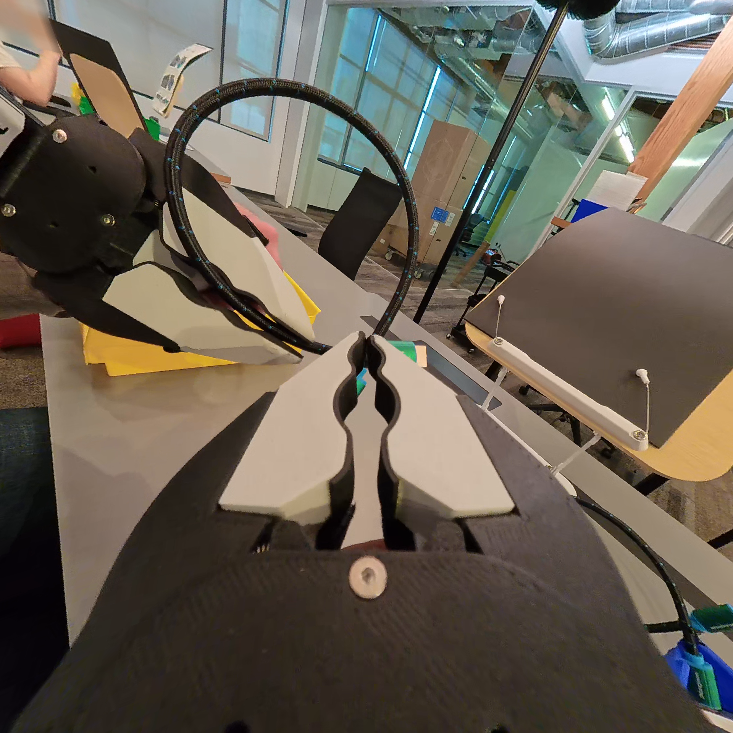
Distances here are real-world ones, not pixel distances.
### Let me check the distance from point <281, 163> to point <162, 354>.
5.47 m

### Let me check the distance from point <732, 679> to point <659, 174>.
2.82 m

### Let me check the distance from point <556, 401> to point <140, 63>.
5.34 m

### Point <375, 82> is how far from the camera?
4.72 m

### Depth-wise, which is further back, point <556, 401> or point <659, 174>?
point <659, 174>

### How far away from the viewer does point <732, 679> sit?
0.23 m

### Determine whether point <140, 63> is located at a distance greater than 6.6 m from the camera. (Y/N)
N

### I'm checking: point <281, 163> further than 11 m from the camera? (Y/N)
N

